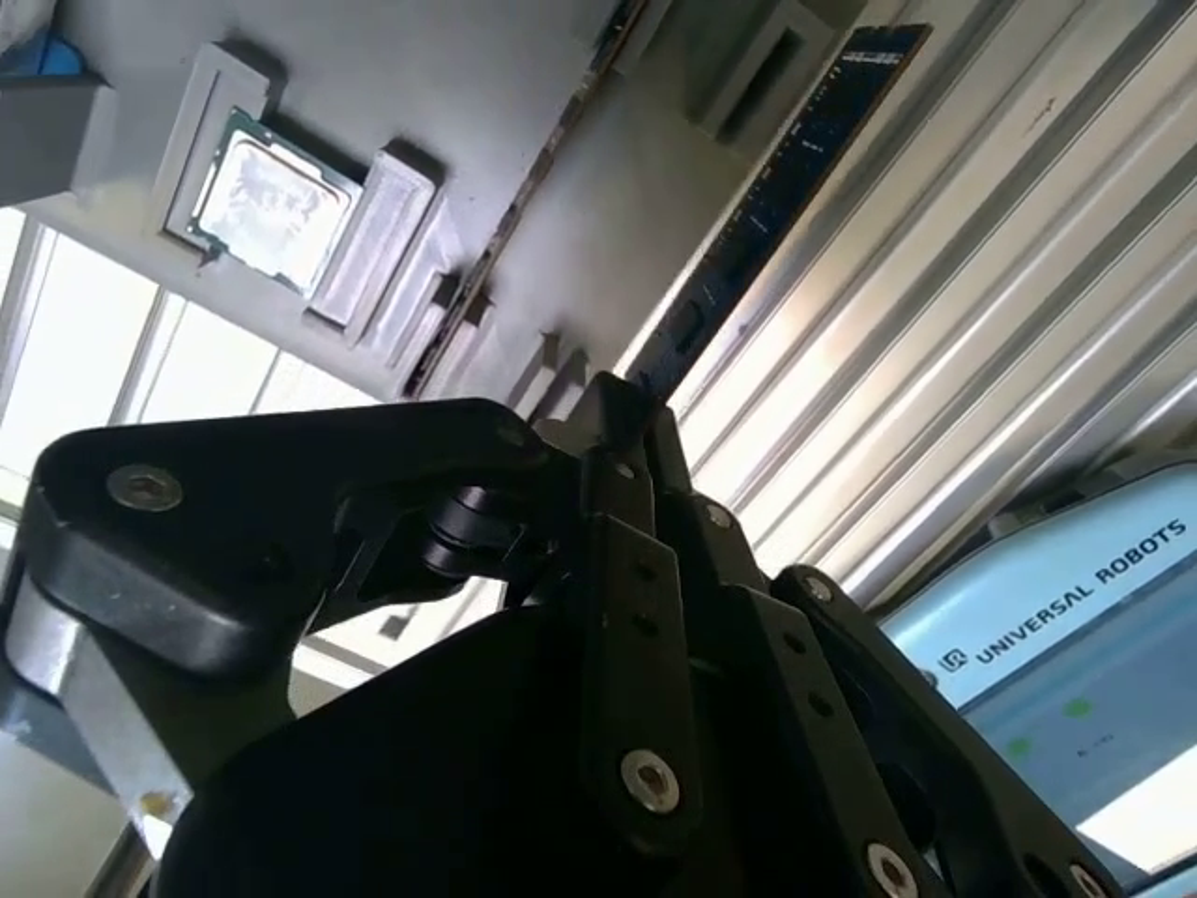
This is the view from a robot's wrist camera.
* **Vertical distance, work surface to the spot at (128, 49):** 0 mm.
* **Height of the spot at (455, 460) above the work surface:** 135 mm.
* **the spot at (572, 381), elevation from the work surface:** 18 mm.
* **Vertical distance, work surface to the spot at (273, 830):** 188 mm.
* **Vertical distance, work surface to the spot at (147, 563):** 168 mm.
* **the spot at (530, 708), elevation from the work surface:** 170 mm.
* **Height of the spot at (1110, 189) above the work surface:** 0 mm.
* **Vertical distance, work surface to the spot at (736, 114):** 17 mm.
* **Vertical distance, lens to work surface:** 223 mm.
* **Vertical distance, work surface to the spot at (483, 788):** 180 mm.
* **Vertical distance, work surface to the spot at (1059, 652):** 33 mm.
